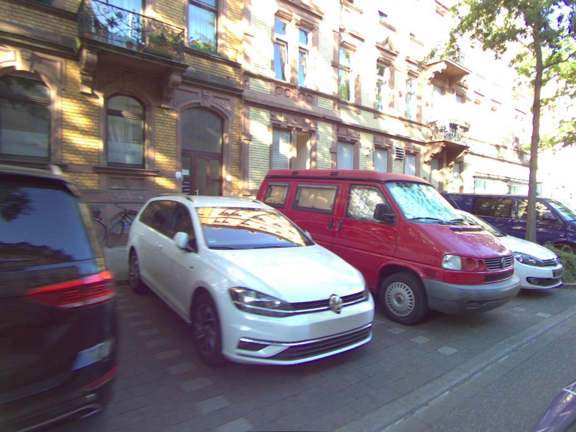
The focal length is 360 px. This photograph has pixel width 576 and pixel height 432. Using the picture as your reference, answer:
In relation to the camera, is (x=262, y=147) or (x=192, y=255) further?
(x=262, y=147)

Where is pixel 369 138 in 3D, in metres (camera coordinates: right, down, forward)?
(3.53, -3.24, 15.40)

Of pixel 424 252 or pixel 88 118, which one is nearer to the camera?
pixel 424 252

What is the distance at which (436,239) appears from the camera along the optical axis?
431 centimetres

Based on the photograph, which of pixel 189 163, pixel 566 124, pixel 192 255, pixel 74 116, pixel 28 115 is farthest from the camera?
pixel 566 124

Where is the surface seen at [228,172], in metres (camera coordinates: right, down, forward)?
(-1.85, -1.31, 11.15)

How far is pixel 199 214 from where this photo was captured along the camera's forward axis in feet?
13.2

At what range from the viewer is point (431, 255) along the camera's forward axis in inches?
169

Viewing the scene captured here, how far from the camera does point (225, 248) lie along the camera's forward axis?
3556 mm

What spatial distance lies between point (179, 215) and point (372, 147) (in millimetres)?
12452

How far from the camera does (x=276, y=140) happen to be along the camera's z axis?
1238cm

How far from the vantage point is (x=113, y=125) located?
377 inches

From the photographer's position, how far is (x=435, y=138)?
17462 millimetres

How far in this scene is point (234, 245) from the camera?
146 inches

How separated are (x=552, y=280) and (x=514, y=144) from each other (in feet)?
72.4

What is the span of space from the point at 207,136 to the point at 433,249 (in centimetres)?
828

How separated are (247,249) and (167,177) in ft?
23.6

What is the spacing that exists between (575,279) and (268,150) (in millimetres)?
8628

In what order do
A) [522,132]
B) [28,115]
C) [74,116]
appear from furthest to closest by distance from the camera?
[522,132] > [28,115] > [74,116]

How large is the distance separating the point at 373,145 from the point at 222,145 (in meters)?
7.31

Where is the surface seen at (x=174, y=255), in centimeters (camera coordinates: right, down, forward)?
(-125, 41, 392)

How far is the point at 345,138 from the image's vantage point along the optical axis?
1451 cm

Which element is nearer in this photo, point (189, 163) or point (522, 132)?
point (189, 163)
